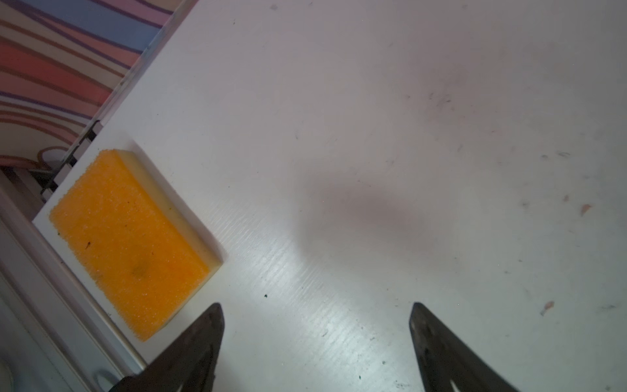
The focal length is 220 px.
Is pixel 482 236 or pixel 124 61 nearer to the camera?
pixel 482 236

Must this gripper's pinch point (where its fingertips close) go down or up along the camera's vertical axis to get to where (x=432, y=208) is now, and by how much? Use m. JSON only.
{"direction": "up", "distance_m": 0.040}

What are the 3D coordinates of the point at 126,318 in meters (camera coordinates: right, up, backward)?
(-0.134, -0.084, -0.155)

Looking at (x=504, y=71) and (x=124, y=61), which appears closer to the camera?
(x=504, y=71)

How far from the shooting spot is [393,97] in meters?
0.156

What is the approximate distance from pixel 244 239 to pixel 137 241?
0.074 m

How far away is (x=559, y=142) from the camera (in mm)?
144

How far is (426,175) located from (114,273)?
0.760 feet

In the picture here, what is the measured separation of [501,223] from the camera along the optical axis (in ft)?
0.481

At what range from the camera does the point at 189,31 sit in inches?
6.94

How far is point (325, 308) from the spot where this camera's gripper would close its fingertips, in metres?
0.070

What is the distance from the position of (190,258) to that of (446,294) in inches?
6.96

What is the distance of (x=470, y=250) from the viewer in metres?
0.148

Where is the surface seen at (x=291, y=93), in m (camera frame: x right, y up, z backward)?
(-0.019, 0.070, -0.165)

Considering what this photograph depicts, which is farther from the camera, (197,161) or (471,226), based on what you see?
(197,161)

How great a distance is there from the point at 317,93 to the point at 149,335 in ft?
0.662

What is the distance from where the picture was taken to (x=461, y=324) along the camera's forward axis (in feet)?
0.485

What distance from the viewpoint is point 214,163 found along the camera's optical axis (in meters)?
0.171

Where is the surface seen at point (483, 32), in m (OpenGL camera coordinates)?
(0.116, 0.103, -0.151)

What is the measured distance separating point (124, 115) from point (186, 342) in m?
0.192

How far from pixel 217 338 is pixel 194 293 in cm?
9.1

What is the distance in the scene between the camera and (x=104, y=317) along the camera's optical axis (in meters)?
0.179

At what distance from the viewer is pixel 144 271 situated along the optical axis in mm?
156

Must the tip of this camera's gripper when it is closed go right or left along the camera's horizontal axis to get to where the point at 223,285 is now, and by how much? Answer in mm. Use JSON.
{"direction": "left", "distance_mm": 70}

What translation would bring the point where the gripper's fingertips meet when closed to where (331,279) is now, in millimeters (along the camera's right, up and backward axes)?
(12, -8, -64)
